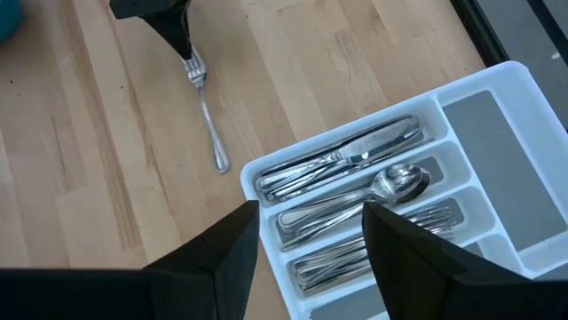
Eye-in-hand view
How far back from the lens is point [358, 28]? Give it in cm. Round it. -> approximately 42cm
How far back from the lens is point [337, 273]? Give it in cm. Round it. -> approximately 35cm
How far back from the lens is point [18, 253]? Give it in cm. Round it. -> approximately 36cm
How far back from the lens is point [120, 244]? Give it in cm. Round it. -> approximately 37cm
